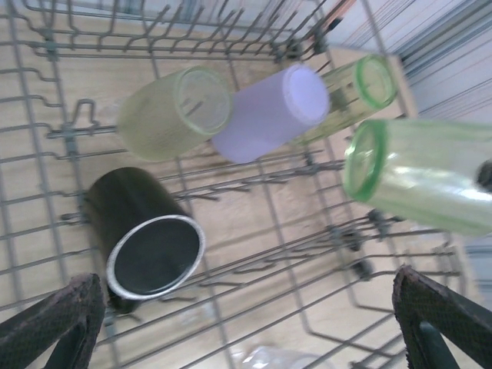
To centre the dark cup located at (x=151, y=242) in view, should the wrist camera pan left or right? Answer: Left
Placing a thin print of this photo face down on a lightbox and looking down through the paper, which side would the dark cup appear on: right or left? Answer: Right
